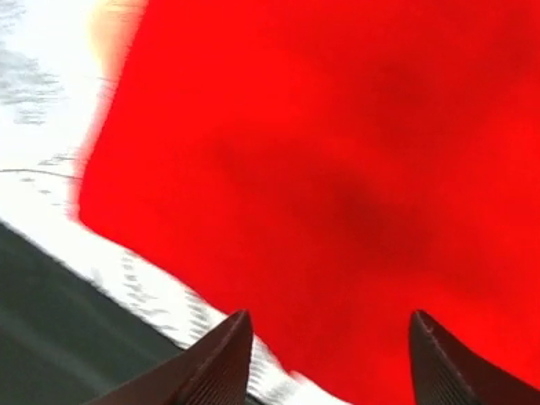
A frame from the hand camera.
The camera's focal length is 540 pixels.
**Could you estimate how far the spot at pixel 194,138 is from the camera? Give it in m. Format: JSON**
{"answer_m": 0.223}

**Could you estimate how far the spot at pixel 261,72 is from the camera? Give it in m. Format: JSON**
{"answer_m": 0.203}

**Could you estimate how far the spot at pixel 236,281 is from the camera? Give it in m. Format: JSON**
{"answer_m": 0.235}

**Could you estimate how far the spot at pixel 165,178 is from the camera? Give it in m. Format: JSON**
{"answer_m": 0.234}

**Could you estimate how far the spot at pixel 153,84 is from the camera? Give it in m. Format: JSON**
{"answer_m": 0.223}

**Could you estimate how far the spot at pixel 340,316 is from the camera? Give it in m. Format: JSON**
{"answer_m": 0.218}

